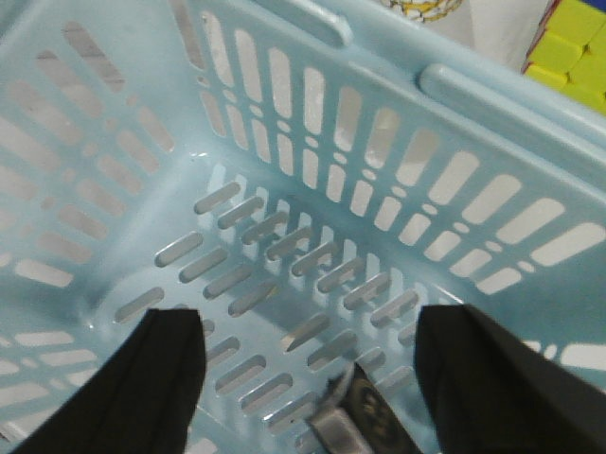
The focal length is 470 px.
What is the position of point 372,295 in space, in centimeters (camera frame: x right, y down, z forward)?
(5.1, 5.6, 32.6)

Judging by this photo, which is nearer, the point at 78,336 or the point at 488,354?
the point at 488,354

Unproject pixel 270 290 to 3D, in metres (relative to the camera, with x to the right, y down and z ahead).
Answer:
(-0.021, 0.053, 0.329)

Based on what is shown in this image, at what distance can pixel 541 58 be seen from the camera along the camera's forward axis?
0.33 metres

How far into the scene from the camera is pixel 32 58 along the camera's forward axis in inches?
8.17

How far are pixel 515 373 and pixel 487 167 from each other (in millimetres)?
128

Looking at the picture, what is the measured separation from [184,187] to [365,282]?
0.15 m

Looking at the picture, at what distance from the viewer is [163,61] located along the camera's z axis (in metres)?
0.26

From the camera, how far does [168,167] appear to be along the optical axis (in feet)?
1.12

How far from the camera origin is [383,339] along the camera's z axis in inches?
12.51

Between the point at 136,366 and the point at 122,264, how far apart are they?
26.3cm

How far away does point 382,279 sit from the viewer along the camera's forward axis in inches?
12.95

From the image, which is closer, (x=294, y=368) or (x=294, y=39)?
(x=294, y=39)

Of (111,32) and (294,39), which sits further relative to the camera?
(111,32)

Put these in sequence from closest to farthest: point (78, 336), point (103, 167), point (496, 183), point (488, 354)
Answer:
point (488, 354) → point (496, 183) → point (103, 167) → point (78, 336)

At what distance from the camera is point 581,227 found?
0.19 meters

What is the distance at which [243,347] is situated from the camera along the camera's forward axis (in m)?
0.32

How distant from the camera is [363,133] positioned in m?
0.23

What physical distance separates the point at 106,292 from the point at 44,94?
0.15m

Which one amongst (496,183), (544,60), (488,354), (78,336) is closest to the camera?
(488,354)

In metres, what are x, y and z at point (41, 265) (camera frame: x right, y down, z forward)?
(-0.153, 0.029, 0.279)

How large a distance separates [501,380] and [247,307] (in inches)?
9.99

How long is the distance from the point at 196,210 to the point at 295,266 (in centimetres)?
8.5
